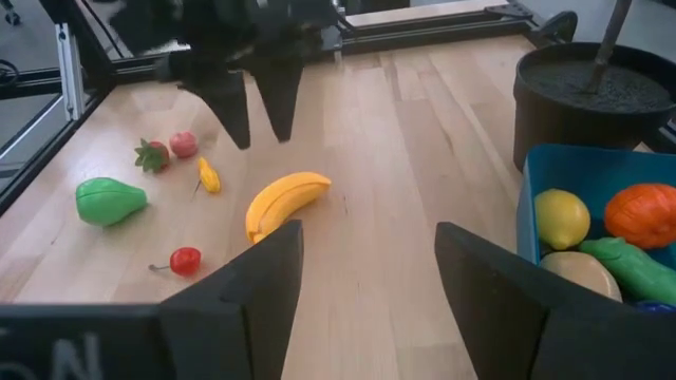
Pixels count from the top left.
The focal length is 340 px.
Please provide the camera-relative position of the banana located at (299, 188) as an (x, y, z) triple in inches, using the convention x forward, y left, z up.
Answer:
[12.9, 1.4, 0.0]
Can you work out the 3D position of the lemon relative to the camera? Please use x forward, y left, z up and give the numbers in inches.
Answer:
[10.1, -6.7, -0.7]
